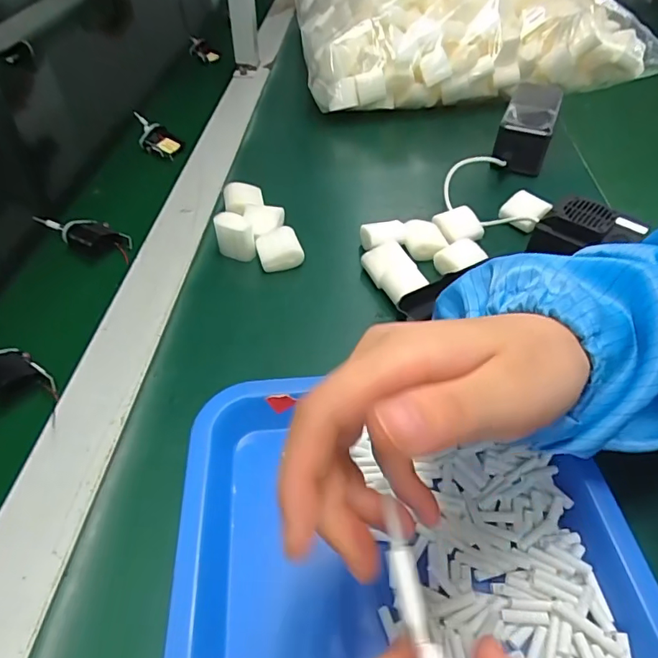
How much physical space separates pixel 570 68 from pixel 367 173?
317mm

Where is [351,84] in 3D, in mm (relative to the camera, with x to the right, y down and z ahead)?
(27, -296, 595)

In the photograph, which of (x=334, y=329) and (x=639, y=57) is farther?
(x=639, y=57)

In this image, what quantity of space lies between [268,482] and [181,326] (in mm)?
157

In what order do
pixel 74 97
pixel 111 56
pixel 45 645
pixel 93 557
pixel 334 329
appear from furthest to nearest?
1. pixel 74 97
2. pixel 111 56
3. pixel 334 329
4. pixel 93 557
5. pixel 45 645

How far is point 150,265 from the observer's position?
0.437 meters

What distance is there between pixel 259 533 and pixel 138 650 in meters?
0.078

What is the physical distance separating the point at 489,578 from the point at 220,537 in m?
0.143

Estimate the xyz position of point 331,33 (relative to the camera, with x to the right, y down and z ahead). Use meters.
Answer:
(0.003, -0.364, 0.607)

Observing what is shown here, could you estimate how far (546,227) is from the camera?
0.420m

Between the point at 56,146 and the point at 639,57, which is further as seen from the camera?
the point at 56,146

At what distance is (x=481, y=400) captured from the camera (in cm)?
14.3

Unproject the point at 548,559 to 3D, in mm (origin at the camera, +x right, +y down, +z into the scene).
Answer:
(111, 116, 249)

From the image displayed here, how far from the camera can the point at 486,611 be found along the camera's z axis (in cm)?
23.3

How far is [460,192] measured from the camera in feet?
1.688

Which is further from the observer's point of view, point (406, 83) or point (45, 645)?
point (406, 83)

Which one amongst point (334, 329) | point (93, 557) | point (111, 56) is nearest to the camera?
point (93, 557)

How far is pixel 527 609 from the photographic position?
237mm

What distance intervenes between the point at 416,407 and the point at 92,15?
137.8 centimetres

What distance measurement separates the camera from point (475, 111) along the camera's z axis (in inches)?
26.03

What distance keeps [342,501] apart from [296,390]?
0.149 meters

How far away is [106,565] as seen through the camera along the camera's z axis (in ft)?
0.860

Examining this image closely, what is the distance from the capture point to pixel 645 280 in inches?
8.35
